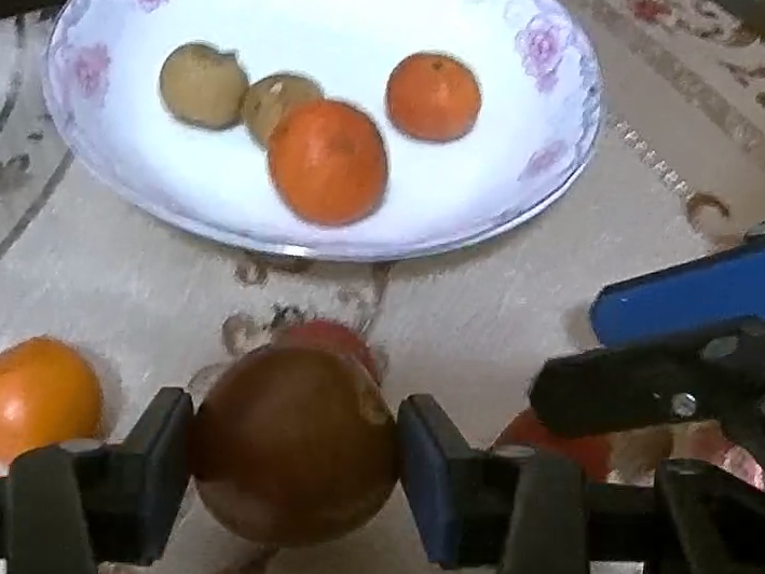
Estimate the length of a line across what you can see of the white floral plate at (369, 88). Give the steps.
Physical span ≈ 17.3 cm
Opposite edges: (49, 55), (601, 112)
Span in the image = √((601 − 49)² + (112 − 55)²) = 555 px
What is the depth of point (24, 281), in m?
0.22
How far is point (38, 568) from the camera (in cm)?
7.3
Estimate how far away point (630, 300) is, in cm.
18.3
